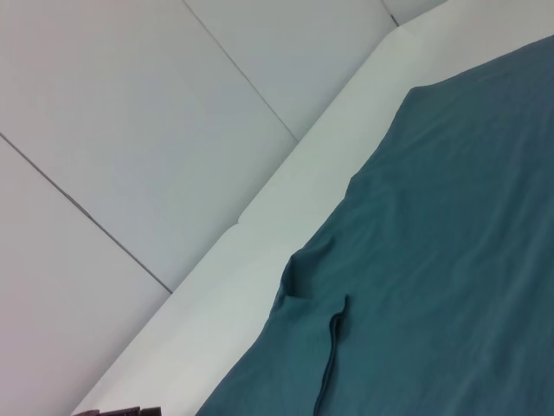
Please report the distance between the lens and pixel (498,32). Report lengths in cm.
74.2

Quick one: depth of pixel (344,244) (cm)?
58.5

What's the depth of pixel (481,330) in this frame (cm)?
36.5

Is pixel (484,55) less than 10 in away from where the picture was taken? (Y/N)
N

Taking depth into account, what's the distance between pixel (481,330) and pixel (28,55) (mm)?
724

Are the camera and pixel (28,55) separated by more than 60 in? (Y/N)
N

